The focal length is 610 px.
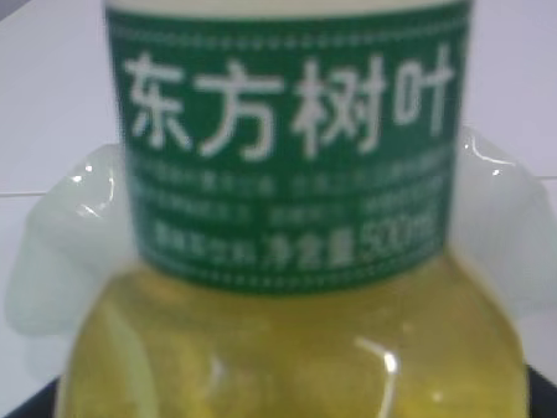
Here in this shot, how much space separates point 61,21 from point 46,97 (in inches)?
9.45

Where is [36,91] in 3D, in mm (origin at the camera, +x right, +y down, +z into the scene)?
(-214, -104, 547)

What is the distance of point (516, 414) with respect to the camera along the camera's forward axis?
9.3 centimetres

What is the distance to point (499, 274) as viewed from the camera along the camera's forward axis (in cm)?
26.8

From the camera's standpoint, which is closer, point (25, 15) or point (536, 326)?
point (536, 326)

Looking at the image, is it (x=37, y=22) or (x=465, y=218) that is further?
(x=37, y=22)

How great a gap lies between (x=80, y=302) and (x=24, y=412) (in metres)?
0.174

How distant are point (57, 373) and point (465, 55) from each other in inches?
16.67

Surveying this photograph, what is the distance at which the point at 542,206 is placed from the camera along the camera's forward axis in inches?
10.40

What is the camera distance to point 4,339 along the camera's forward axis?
0.930 ft

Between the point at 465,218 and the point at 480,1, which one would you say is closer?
the point at 465,218

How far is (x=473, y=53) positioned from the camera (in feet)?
1.824

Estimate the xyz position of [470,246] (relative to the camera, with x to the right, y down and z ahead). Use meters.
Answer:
(0.090, 0.017, 0.285)

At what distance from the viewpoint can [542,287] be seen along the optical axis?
26.2cm

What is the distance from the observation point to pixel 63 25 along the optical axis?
0.713 m

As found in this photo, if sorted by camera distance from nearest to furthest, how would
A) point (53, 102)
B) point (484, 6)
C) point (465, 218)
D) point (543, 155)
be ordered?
1. point (465, 218)
2. point (543, 155)
3. point (53, 102)
4. point (484, 6)

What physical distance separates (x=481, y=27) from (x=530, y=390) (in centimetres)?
59.1

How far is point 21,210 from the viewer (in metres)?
0.379

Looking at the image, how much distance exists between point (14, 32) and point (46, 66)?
0.142 m

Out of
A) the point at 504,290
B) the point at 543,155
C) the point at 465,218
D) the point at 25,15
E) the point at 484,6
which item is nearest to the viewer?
the point at 504,290

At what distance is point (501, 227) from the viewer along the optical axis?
274mm

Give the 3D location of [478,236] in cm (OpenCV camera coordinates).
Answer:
(9.3, 1.3, 28.3)

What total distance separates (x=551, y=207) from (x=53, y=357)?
271 millimetres
